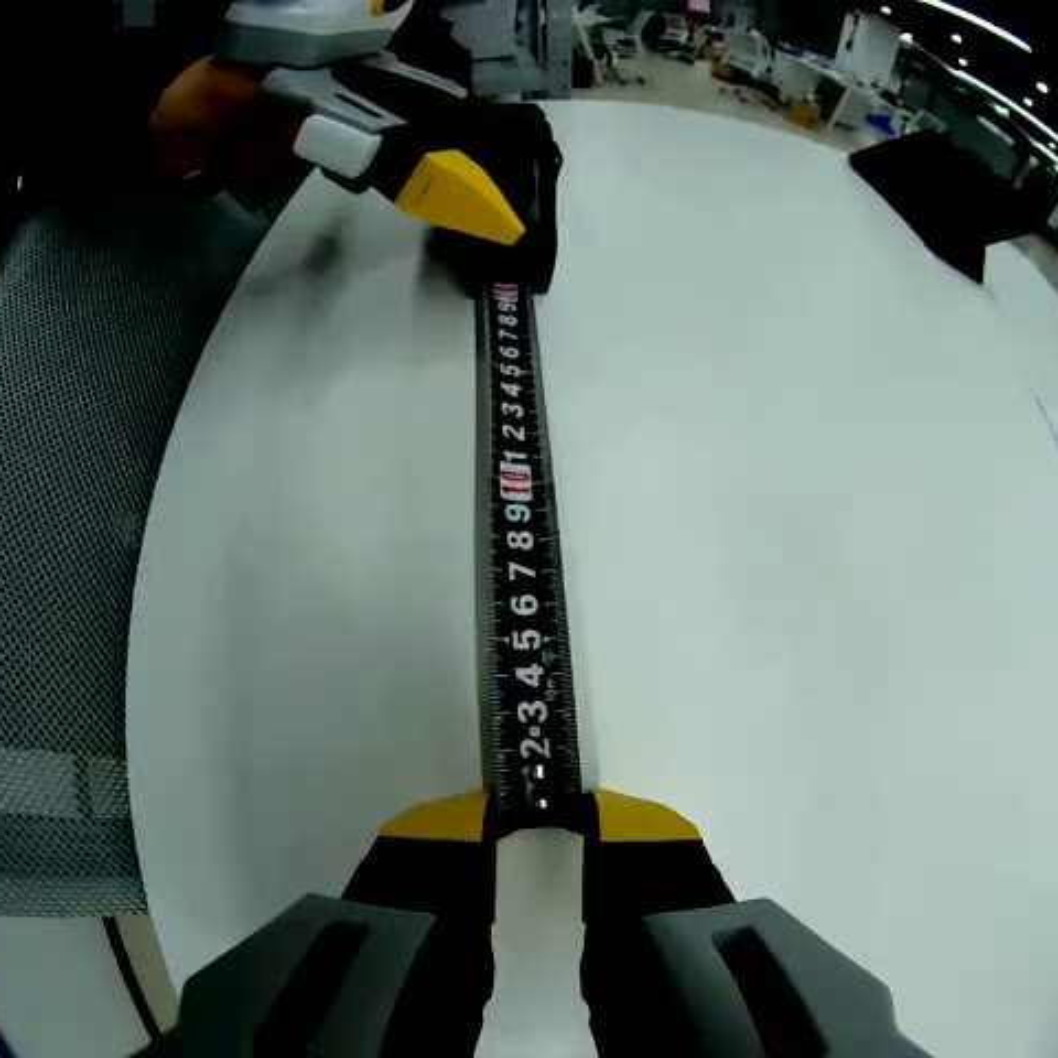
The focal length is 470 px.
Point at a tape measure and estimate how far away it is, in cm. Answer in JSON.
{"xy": [527, 710], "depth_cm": 11.3}
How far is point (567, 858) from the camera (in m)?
0.12
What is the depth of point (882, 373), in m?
0.18
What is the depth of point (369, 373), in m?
0.18
